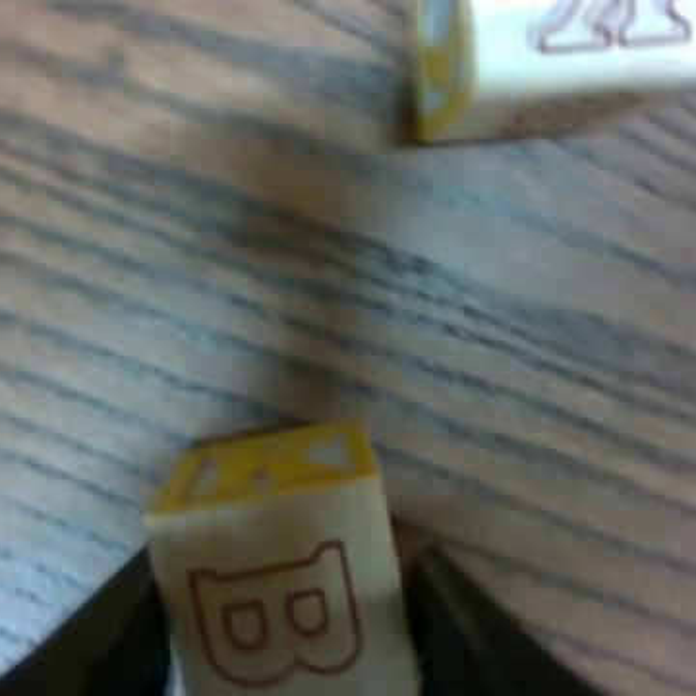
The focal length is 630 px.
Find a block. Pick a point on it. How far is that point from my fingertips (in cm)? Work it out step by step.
Where the fingertips would meet: at (287, 575), depth ≈ 9.5 cm
Block: at (269, 528), depth ≈ 7.6 cm
Ahead = object depth - fingertip depth = 7.6 - 9.5 = -1.9 cm
Right of the fingertips ≈ -0.2 cm
Down from the fingertips ≈ -1.3 cm
Distance = √(ahead² + right² + down²) = √((-1.9)² + (-0.2)² + (-1.3)²) = 2.3 cm
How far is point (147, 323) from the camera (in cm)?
10.2
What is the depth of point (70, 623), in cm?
6.7
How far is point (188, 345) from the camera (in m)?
0.103
